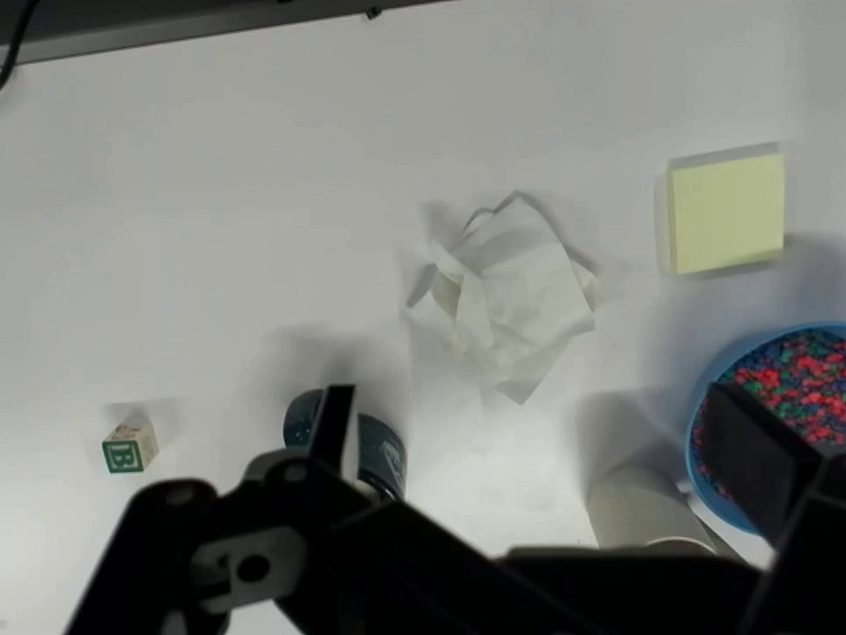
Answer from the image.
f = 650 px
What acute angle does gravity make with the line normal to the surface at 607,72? 0 degrees.
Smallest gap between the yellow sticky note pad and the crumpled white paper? 57 millimetres.
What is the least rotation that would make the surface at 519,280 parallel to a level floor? 2 degrees.
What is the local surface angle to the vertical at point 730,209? 89 degrees.
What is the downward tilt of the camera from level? 71 degrees.
